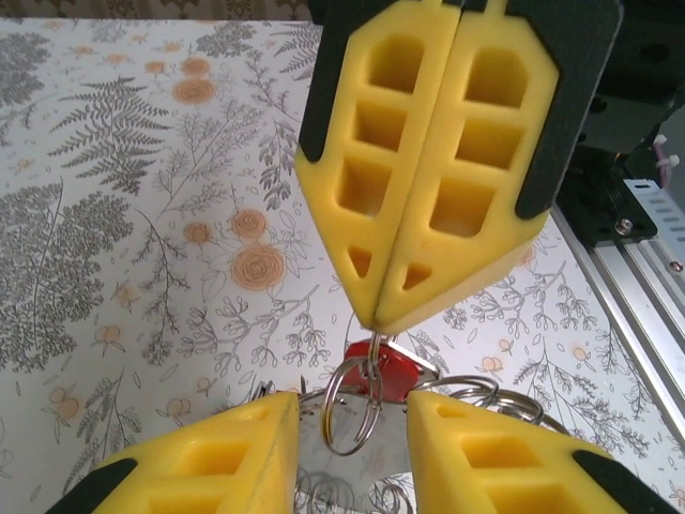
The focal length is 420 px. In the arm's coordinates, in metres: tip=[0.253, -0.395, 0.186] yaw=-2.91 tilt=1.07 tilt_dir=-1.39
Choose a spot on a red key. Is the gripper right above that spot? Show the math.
Red key: pixel (398, 368)
Going straight down, the gripper lands at: (331, 491)
Offset right in the image ≈ 0.019 m
Offset up in the image ≈ 0.024 m
Image right, in the arm's axes = (cos(yaw), sin(yaw)) = (cos(-2.91), sin(-2.91)) = (-0.973, -0.230)
Image up, in the arm's axes = (-sin(yaw), cos(yaw)) = (0.230, -0.973)
Move = offset right * image right + offset up * image up = 0.019 * (-0.973, -0.230) + 0.024 * (0.230, -0.973) = (-0.013, -0.028) m
Goal = tip + move = (0.253, -0.395) + (-0.013, -0.028) = (0.240, -0.423) m
Length of the move = sqrt((-0.013)^2 + (-0.028)^2) = 0.031 m
Lined up (within 0.02 m)? 0.031 >= 0.02, so no
